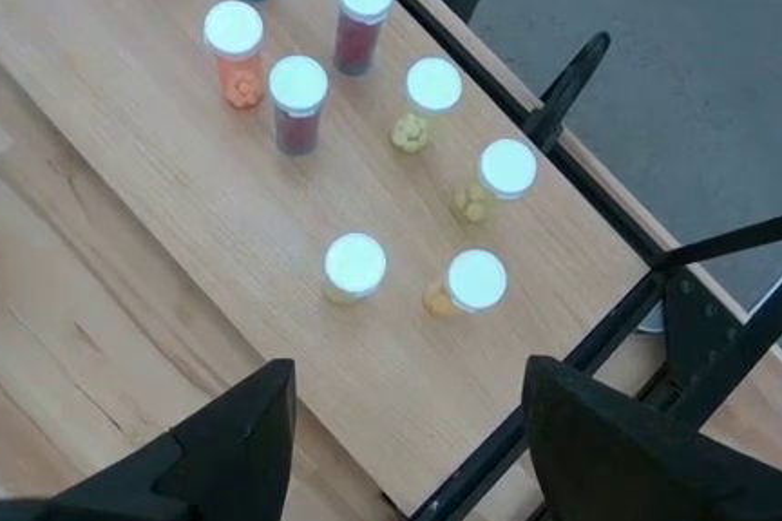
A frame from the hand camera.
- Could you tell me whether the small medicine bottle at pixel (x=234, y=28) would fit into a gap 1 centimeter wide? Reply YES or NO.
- NO.
